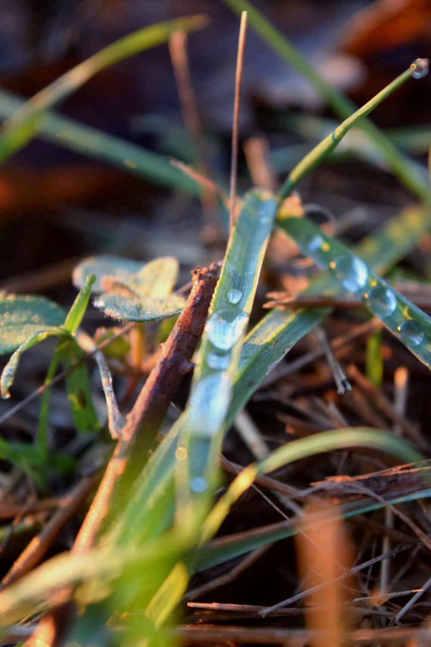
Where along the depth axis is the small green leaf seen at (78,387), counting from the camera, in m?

0.122 meters

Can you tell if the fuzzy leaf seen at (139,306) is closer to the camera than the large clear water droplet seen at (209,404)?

No

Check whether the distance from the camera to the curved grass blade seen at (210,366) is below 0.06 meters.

No

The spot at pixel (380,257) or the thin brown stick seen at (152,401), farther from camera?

The spot at pixel (380,257)

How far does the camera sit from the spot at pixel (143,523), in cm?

8.8 centimeters

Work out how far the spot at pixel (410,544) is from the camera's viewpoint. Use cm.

11.4 centimeters

